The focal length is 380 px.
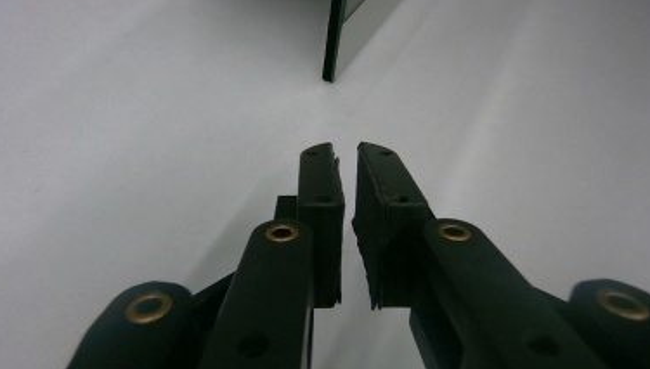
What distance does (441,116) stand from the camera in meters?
0.164

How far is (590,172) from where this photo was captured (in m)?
0.165

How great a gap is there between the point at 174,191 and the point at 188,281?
1.23 inches

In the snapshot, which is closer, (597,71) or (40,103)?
(40,103)

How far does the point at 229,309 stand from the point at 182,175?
3.28 inches

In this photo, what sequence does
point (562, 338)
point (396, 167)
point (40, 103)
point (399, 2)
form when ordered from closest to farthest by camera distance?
point (562, 338) → point (396, 167) → point (40, 103) → point (399, 2)

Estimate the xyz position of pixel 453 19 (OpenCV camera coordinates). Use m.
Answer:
(0.066, -0.085, 0.196)

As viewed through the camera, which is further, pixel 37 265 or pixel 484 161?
pixel 484 161

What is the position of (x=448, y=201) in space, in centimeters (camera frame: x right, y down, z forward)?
(4.7, 0.7, 14.4)

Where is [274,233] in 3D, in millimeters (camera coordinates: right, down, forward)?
(-10, 10, 75)

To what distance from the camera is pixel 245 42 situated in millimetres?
162

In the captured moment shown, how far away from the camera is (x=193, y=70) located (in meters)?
0.150

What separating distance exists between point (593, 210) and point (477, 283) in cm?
12.9

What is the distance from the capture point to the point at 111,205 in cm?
12.0

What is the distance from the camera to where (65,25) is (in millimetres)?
149

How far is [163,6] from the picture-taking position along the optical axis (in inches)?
6.43

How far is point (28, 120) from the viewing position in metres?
0.128

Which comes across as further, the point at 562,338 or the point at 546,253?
the point at 546,253

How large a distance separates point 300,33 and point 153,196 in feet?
0.321

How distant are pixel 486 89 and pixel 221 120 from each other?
12.1cm

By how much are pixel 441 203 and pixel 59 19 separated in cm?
16.7

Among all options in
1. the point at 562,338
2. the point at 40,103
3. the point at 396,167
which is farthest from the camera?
the point at 40,103

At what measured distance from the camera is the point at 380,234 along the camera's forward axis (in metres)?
0.081
